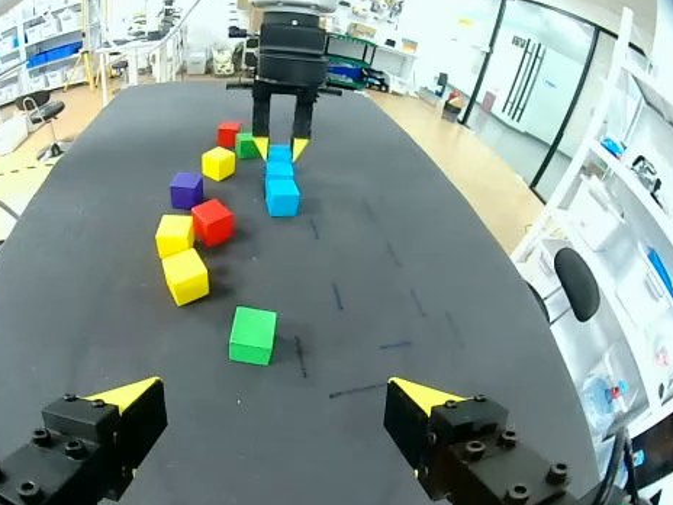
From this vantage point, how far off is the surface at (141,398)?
7.5 cm
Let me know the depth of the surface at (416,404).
8.4 cm
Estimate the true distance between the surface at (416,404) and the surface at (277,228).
26.5 cm
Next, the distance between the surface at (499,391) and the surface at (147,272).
35.6 cm
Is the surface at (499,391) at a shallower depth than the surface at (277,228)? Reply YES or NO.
YES
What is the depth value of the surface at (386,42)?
357.7 cm
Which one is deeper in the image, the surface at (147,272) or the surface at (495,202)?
The surface at (495,202)
